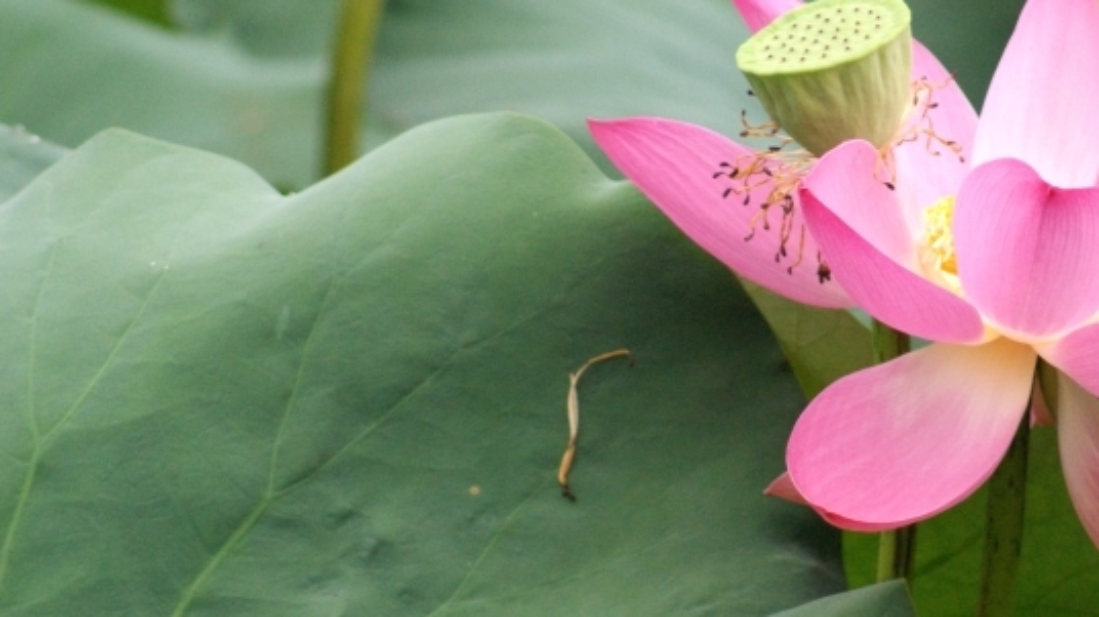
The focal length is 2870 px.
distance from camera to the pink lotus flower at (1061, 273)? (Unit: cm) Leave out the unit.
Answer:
68.8
